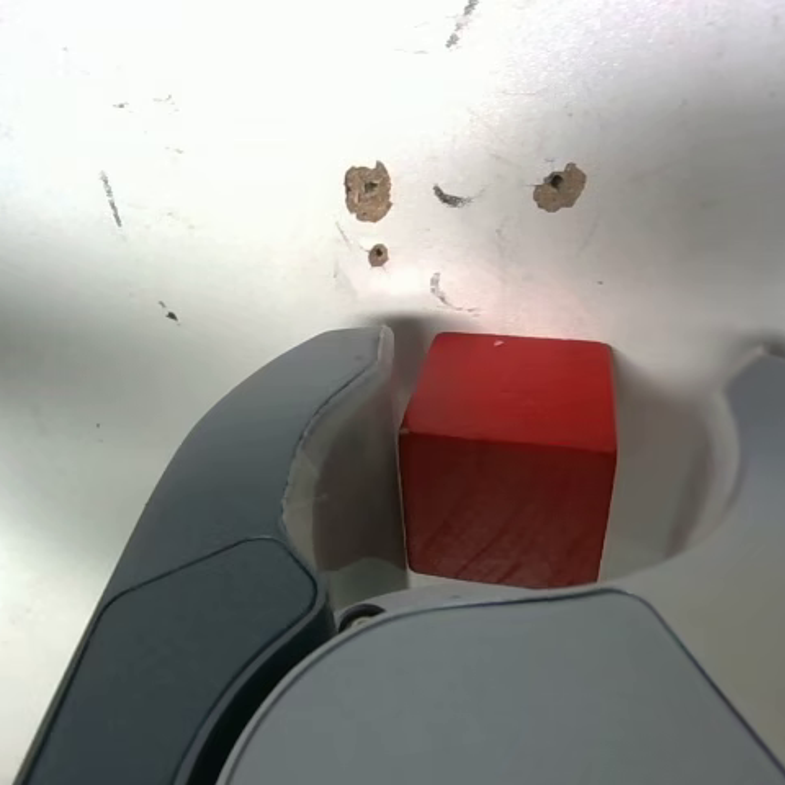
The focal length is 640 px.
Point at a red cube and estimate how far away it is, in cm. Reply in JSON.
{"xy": [509, 429], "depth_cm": 11.8}
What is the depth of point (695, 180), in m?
0.122
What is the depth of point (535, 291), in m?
0.141
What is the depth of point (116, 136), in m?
0.143
